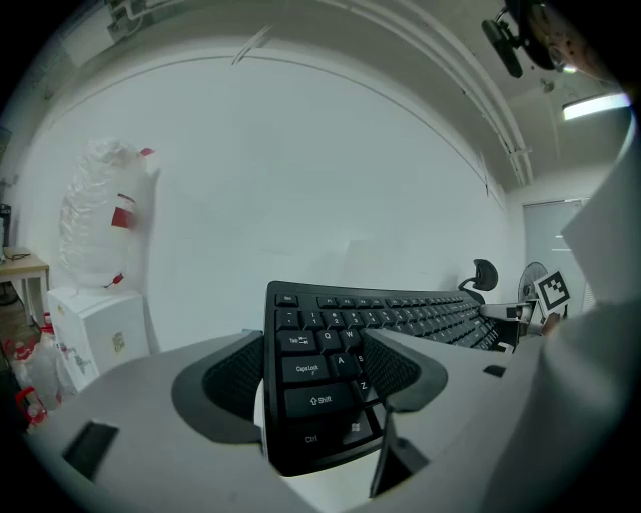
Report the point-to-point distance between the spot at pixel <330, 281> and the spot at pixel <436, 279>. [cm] 70.1
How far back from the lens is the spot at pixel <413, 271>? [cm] 71.6
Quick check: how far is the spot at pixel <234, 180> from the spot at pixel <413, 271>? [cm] 90.8
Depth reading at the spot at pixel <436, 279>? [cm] 78.2
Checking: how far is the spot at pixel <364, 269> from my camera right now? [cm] 46.0
